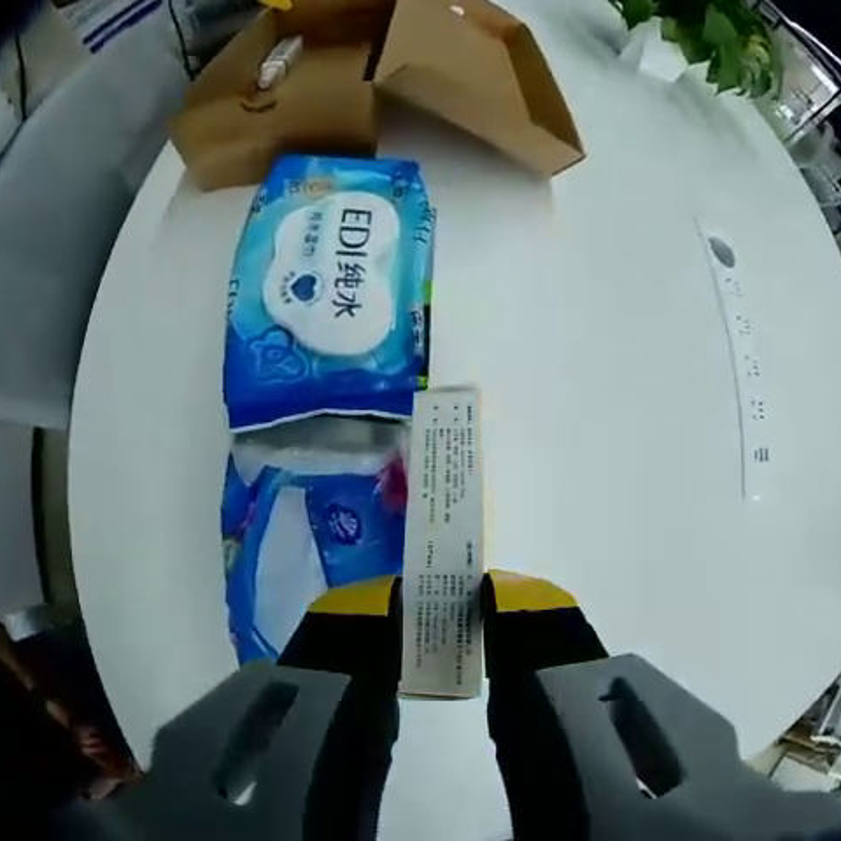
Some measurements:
In the real world, how wide is the white printed pack at [445, 526]? A rough figure will do.
3 cm

Is the white printed pack at [445, 526] nearer the camera than the blue wipes pack at [333, 288], or is it the reverse?
the white printed pack

If I drew a straight line from the white printed pack at [445, 526] to the blue wipes pack at [333, 288], how long would it be? A rough figure will do.
14 cm

